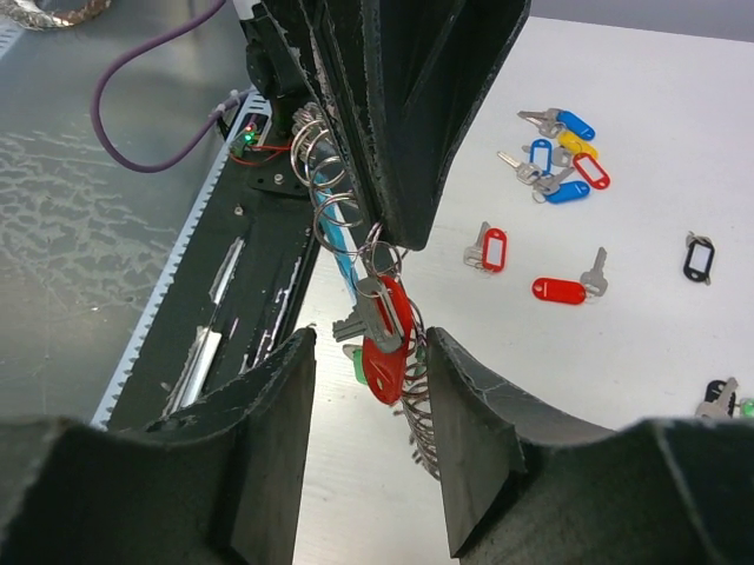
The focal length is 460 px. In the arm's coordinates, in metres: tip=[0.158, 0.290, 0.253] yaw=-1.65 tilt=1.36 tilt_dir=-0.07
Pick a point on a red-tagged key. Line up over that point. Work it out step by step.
Red-tagged key: at (383, 336)
Spot straight below the gripper: (371, 335)
Gap right in the picture ≈ 0.004 m
Gap up in the picture ≈ -0.002 m
Picture right, in the arm's axes = (cos(yaw), sin(yaw)) = (cos(-1.65), sin(-1.65)) = (-0.079, -0.997)
Picture up, in the arm's axes = (-sin(yaw), cos(yaw)) = (0.997, -0.079)
Move = gap right × picture right + gap up × picture up = 0.004 × (-0.079, -0.997) + (-0.002) × (0.997, -0.079) = (-0.002, -0.004) m
New position = tip + move = (0.158, 0.290) + (-0.002, -0.004) = (0.156, 0.286) m
Length of the move = √((-0.002)² + (-0.004)²) = 0.004 m
Lined up before the move (within 0.02 m)? 0.004 < 0.02, so yes
